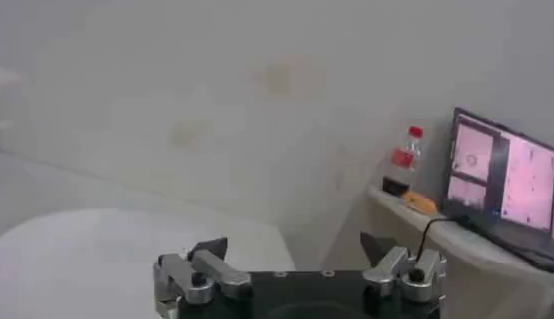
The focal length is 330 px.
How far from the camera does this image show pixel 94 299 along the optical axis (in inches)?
13.70

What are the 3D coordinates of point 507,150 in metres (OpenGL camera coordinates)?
(0.576, 0.021, -0.801)

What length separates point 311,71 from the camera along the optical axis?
721mm

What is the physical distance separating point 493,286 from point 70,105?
3.814ft

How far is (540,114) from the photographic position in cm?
85.0

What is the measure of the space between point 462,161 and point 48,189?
0.861 meters

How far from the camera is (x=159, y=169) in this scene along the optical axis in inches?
28.01

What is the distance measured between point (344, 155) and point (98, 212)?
1.717ft

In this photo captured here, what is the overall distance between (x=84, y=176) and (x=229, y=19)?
442mm

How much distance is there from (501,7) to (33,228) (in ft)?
3.315

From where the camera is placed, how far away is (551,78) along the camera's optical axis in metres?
0.832

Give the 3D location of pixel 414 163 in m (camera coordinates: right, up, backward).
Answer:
(0.309, -0.008, -0.729)

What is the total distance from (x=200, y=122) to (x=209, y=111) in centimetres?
3.1

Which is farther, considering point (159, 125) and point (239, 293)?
point (159, 125)

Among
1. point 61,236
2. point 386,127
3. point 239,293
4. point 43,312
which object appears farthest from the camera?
point 386,127

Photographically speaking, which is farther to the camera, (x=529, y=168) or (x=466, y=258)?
(x=529, y=168)

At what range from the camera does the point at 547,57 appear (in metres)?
0.816

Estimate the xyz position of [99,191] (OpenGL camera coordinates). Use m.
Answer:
(-0.345, -0.061, -0.634)

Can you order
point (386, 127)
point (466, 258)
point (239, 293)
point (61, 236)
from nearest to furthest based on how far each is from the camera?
point (239, 293) → point (61, 236) → point (466, 258) → point (386, 127)

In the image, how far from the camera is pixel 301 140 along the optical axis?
0.752 meters

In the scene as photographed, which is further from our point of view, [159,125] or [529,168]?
[529,168]

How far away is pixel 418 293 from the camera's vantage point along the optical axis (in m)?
0.125

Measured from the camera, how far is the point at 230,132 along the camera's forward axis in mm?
722
